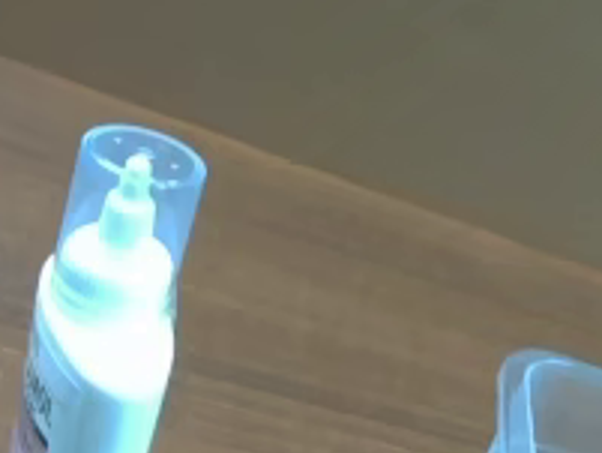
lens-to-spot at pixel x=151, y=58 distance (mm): 606
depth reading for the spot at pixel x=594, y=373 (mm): 289
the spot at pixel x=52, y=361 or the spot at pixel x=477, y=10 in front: spot at pixel x=52, y=361
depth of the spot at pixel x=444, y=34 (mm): 571
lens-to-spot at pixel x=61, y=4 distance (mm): 600
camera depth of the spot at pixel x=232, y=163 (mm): 594
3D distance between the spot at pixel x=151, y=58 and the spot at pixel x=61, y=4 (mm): 55
